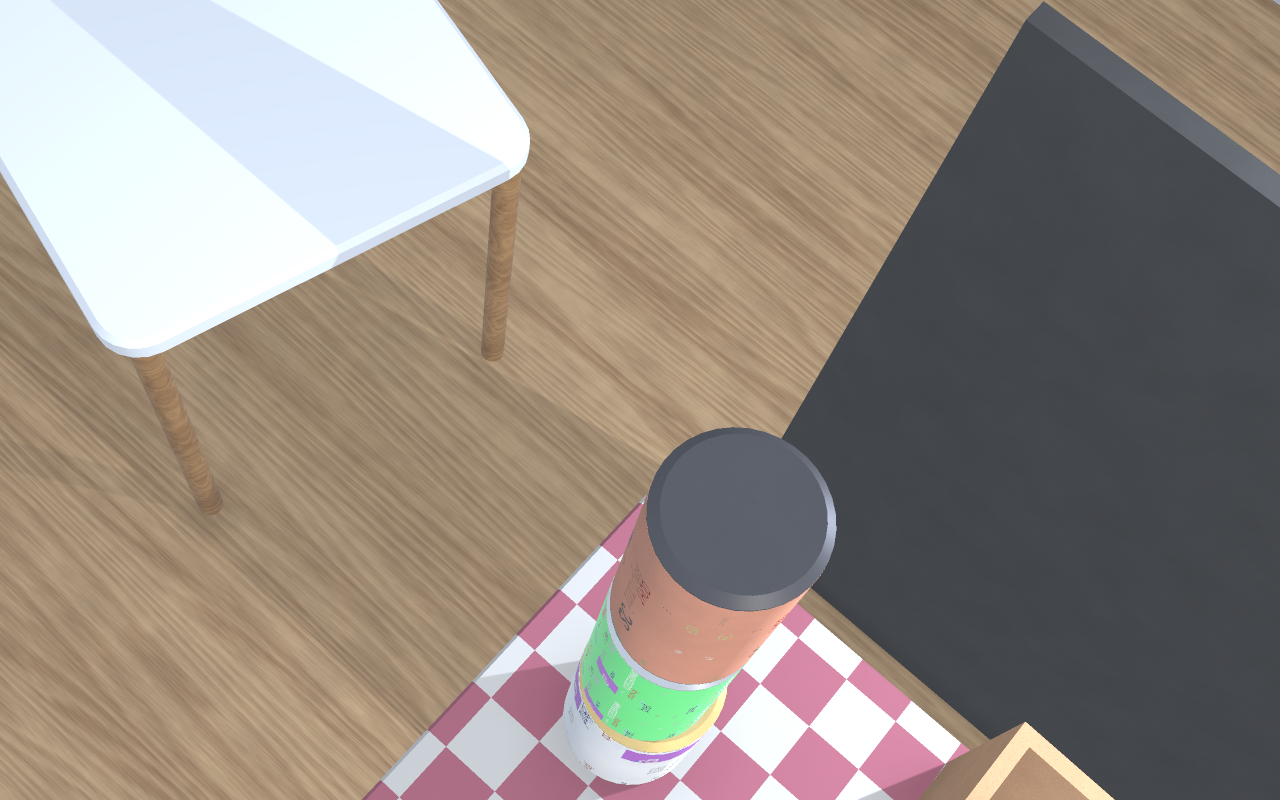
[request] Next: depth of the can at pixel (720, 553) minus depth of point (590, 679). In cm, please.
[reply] About -19.1 cm.
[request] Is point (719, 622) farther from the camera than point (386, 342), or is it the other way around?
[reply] Point (386, 342).
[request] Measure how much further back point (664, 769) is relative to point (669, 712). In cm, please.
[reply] About 13.3 cm.
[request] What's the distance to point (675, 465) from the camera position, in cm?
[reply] About 49.7 cm.
